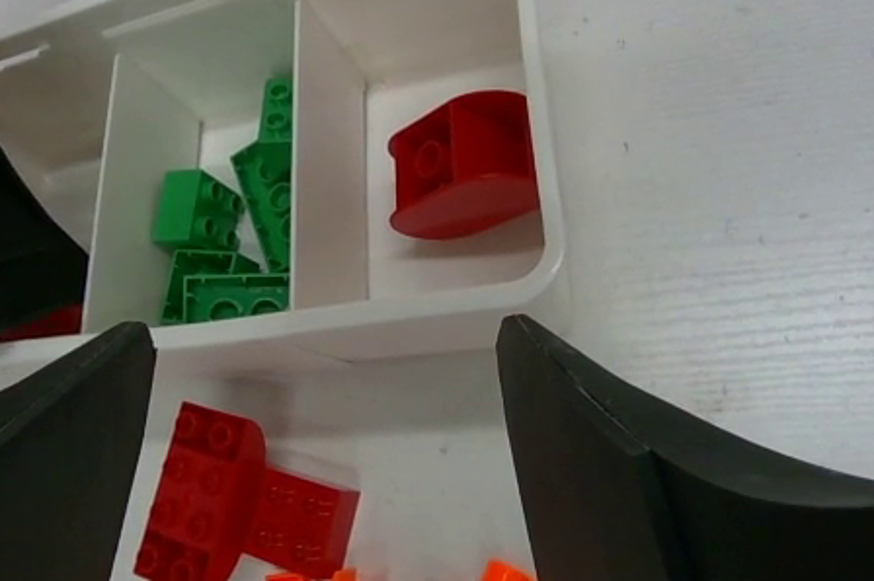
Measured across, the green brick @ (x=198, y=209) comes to 3.5 centimeters.
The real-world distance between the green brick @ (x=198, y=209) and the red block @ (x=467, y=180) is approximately 12.2 centimeters.
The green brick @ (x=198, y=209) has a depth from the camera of 31.6 centimeters.
